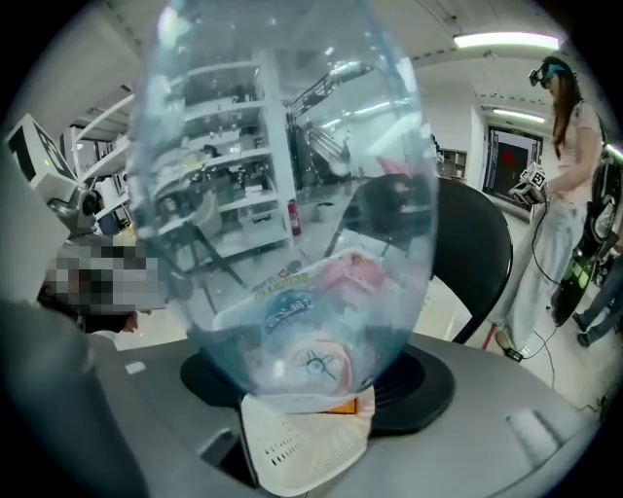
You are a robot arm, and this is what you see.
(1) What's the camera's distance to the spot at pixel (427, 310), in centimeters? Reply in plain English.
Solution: The depth of the spot at pixel (427, 310) is 22.2cm.
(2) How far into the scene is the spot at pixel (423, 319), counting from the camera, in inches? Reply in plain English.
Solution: In camera coordinates, the spot at pixel (423, 319) has a depth of 9.0in.
